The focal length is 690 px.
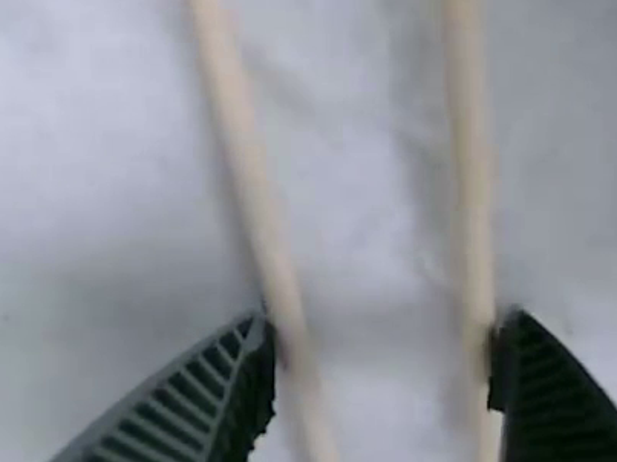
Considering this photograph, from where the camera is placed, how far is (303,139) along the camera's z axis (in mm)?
107

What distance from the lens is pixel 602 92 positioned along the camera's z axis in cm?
10.6

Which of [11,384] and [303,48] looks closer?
[303,48]

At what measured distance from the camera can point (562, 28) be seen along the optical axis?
100 millimetres

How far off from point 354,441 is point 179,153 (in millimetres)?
73

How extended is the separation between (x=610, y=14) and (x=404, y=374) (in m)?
0.073

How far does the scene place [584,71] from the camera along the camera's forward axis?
104 mm

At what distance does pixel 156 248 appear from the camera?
0.115 metres

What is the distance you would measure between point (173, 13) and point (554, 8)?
0.054 m

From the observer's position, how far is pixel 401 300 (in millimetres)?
125

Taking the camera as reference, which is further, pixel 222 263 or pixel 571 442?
pixel 222 263

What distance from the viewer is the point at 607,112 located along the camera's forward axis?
10.8 cm

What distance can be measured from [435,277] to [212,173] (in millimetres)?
44

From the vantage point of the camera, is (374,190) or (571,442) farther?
(374,190)

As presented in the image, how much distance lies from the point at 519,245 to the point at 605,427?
0.120 feet

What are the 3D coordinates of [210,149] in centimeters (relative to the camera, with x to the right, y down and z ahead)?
(-1.5, -1.3, 10.6)

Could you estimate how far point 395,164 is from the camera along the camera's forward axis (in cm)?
11.0

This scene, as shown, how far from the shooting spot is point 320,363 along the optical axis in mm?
132

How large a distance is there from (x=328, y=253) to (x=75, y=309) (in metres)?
0.045

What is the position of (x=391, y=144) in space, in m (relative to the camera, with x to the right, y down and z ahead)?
(0.013, -0.014, 0.108)

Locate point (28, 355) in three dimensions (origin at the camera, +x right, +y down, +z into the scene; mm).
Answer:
(-50, 22, 125)
